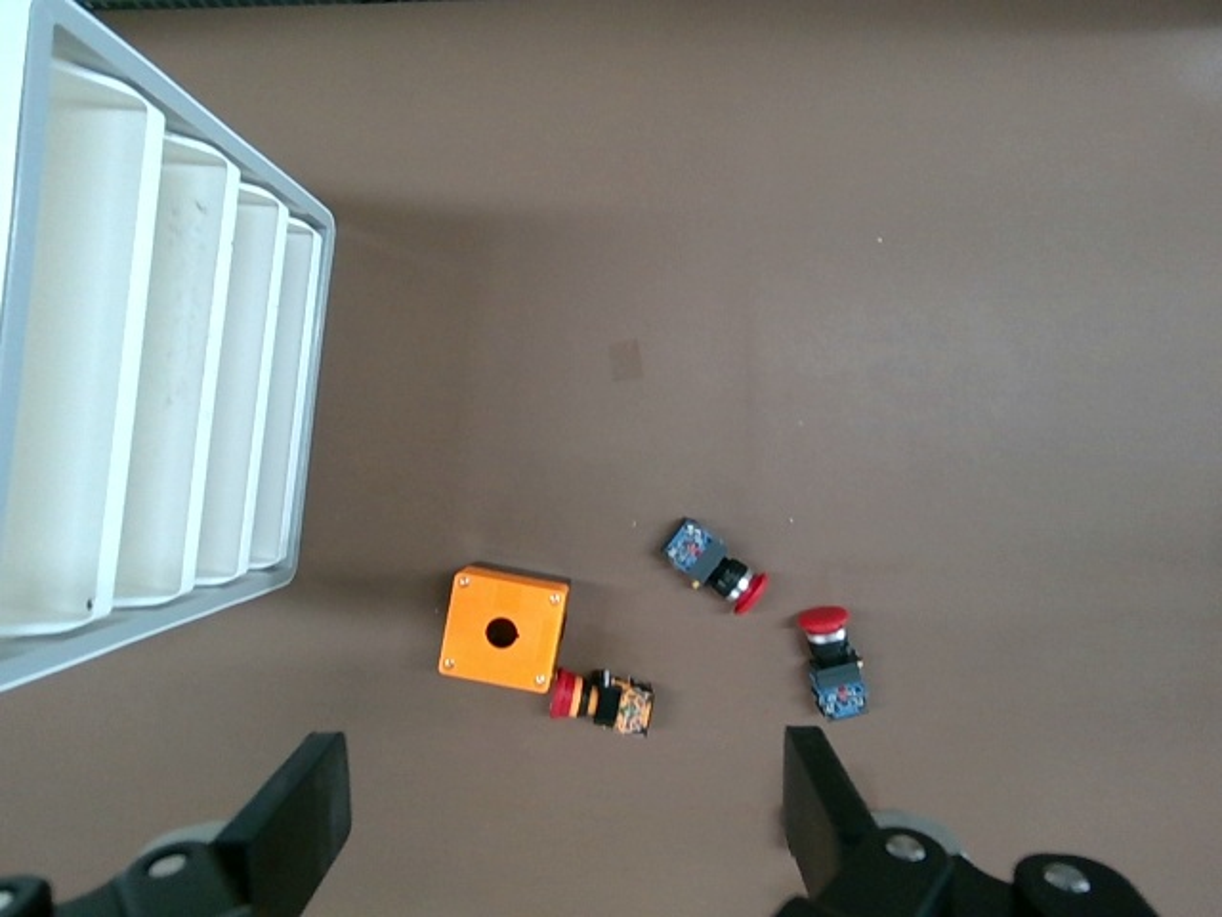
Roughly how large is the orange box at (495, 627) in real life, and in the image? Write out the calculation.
Real size: about 7.8 cm
Endpoints: (448, 619), (559, 638)
Size in pixels = sqrt((559 - 448)^2 + (638 - 619)^2) = 113 px
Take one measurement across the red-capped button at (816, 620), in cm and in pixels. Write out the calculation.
Real size: about 3.6 cm
Endpoints: (799, 620), (848, 620)
Size in pixels = 848 - 799 = 49 px
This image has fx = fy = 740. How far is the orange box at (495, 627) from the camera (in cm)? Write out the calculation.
Distance = focal length * real size / size in pixels = 740 * 7.8 / 113 = 51.1 cm
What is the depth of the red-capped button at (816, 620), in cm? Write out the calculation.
Distance = focal length * real size / size in pixels = 740 * 3.6 / 49 = 54.4 cm
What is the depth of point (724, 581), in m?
0.54
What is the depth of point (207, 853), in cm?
10.8
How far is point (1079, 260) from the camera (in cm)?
56.1
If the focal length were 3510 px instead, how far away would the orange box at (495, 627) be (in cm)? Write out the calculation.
Distance = focal length * real size / size in pixels = 3510 * 7.8 / 113 = 242.3 cm
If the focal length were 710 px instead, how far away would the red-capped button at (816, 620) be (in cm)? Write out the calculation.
Distance = focal length * real size / size in pixels = 710 * 3.6 / 49 = 52.2 cm
